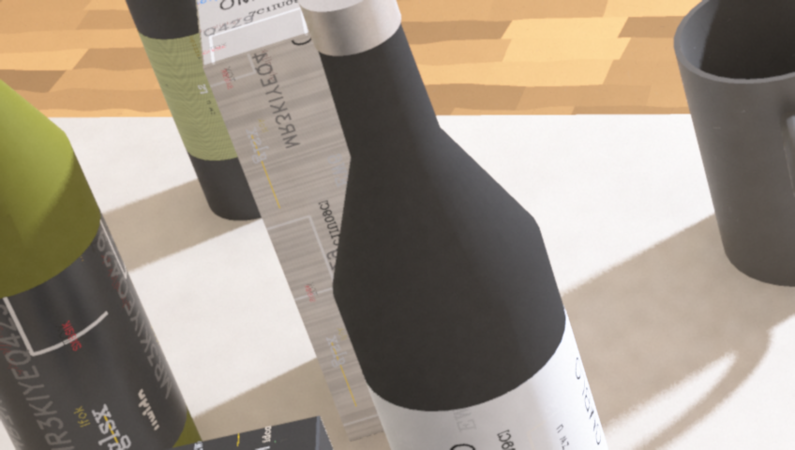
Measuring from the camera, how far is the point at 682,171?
1.120 meters

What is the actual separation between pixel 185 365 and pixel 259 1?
0.237 m

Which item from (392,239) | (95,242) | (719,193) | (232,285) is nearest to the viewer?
(392,239)

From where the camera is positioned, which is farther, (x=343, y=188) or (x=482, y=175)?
(x=343, y=188)

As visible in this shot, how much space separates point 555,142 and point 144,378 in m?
0.294

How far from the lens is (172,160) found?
1.260m

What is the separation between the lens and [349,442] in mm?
1026

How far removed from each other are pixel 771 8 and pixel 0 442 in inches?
16.49

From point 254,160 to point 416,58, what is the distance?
5.279 feet

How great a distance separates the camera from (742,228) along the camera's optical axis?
1.021 meters

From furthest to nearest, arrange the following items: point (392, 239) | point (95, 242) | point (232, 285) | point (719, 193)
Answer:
point (232, 285)
point (719, 193)
point (95, 242)
point (392, 239)

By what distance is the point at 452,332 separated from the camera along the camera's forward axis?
0.767 metres

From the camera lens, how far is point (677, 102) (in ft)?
7.625

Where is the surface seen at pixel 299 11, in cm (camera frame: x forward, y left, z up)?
(92.3, 4.0, 8.6)

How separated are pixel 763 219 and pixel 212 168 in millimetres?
309

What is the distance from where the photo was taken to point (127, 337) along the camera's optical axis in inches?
37.82

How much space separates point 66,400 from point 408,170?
26.1 cm

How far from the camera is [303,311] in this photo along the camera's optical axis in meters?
0.982

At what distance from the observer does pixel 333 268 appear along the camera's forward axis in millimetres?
971

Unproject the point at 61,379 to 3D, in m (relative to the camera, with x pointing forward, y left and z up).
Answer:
(0.947, 0.140, -0.064)

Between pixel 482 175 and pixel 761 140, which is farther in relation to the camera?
pixel 761 140

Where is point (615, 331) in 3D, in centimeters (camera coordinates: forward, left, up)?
(103.6, -9.9, -4.8)

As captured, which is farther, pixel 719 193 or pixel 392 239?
pixel 719 193
